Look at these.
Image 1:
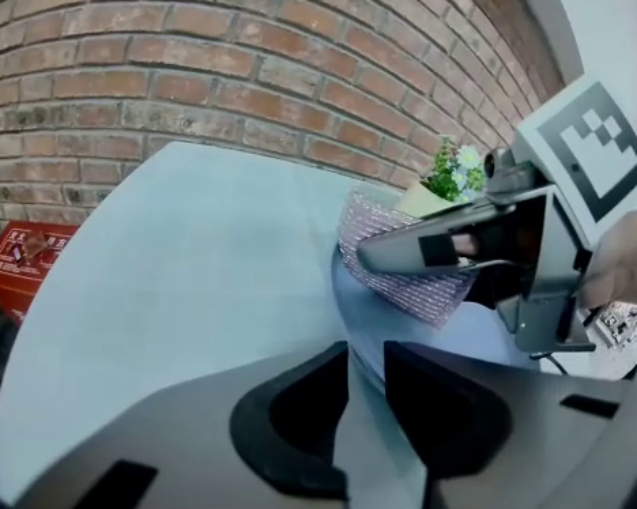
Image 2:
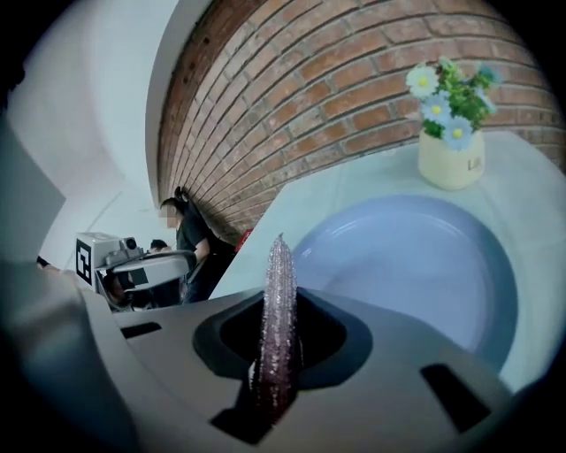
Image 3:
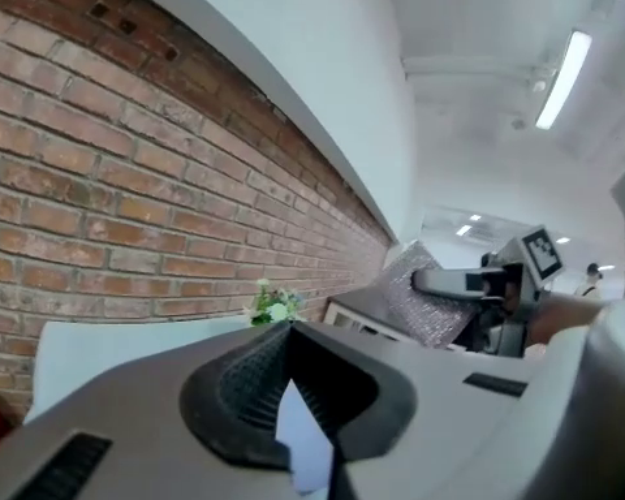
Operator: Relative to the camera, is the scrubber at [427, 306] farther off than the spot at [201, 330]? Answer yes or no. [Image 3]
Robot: No.
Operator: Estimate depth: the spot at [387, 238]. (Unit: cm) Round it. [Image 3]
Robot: Approximately 254 cm.
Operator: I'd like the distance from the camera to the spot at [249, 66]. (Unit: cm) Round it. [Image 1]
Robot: Approximately 27 cm.
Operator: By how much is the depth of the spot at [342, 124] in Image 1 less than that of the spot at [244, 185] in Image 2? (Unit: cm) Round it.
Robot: 27 cm.
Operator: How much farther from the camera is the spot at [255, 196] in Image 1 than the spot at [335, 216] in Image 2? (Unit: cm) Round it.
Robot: 7 cm.
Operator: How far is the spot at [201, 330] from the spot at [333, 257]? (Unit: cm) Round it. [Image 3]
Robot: Approximately 87 cm.
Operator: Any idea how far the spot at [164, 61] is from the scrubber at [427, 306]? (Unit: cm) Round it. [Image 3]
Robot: Approximately 62 cm.
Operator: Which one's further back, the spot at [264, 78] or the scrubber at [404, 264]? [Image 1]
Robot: The spot at [264, 78].
